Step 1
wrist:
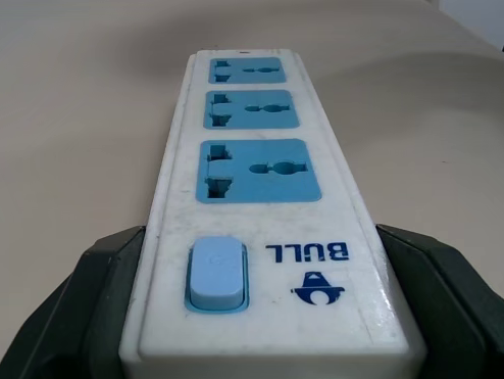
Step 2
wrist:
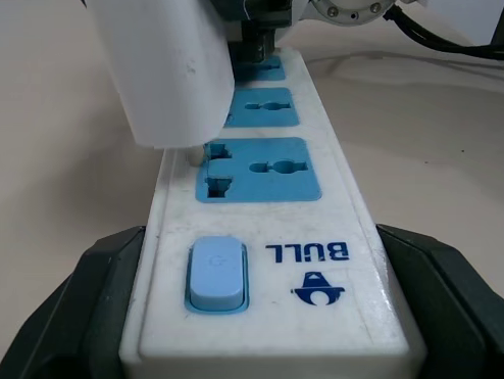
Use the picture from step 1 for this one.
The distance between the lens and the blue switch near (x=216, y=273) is 0.08 m.
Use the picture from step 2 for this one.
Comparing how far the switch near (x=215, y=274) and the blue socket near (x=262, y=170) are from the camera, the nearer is the switch.
